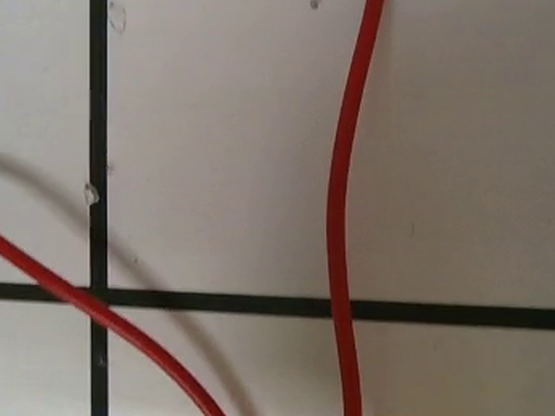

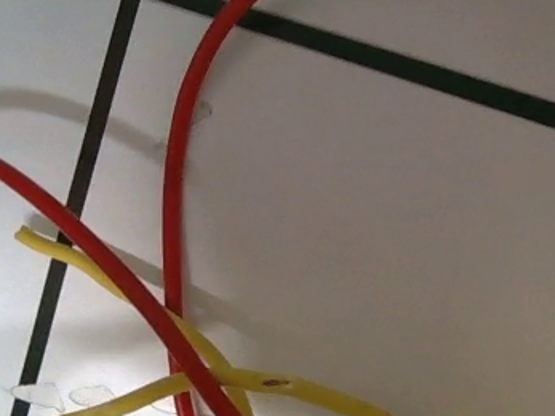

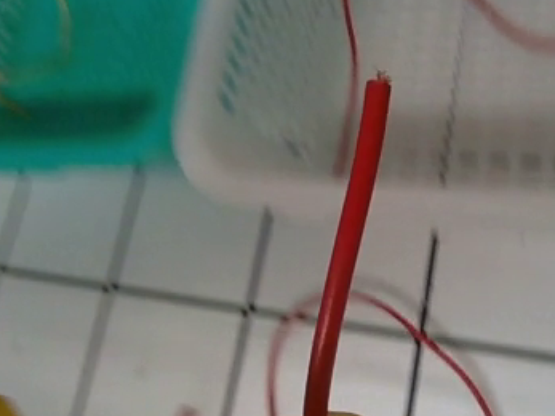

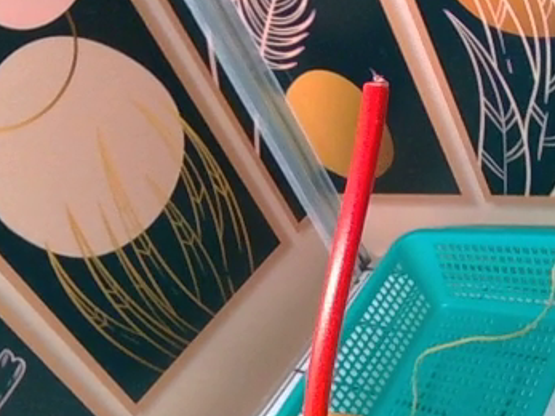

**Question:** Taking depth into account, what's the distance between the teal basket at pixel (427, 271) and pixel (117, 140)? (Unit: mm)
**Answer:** 420 mm

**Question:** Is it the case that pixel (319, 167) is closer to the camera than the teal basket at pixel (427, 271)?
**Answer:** No

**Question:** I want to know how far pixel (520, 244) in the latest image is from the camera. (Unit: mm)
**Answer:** 700 mm

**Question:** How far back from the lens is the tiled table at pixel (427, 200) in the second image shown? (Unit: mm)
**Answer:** 104 mm

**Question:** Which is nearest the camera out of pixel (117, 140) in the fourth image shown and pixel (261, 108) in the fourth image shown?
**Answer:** Pixel (117, 140) in the fourth image shown

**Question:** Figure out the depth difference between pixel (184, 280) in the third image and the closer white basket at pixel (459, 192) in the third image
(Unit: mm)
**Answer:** 156 mm

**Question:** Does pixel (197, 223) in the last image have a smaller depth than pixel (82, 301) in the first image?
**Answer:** No

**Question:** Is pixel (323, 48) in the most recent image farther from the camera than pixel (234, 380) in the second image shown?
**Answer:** Yes

